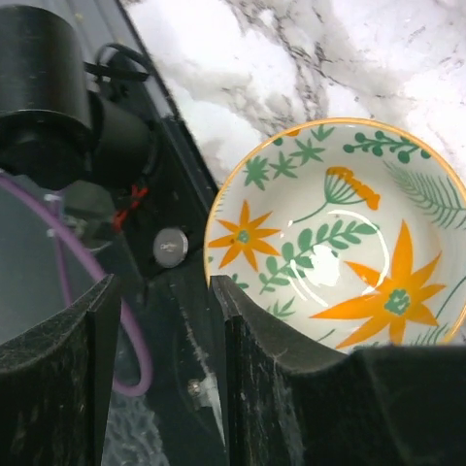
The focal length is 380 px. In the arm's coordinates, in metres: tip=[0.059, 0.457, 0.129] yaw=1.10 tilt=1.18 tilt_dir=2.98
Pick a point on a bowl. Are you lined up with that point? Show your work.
Bowl: pixel (343, 225)
Where the gripper would land if lowered vertically: (259, 290)
Error right in the picture: about 0.045 m
Error up in the picture: about 0.034 m
Picture right, in the arm's axes = (cos(yaw), sin(yaw)) = (cos(1.10), sin(1.10)) = (0.454, 0.891)
Picture up, in the arm's axes = (-sin(yaw), cos(yaw)) = (-0.891, 0.454)
Move = error right * picture right + error up * picture up = 0.045 * (0.454, 0.891) + 0.034 * (-0.891, 0.454) = (-0.010, 0.056) m
Goal = tip + move = (0.059, 0.457) + (-0.010, 0.056) = (0.049, 0.513) m
Length of the move = sqrt((-0.010)^2 + 0.056^2) = 0.057 m
Lined up (within 0.02 m)? 0.057 >= 0.02, so no
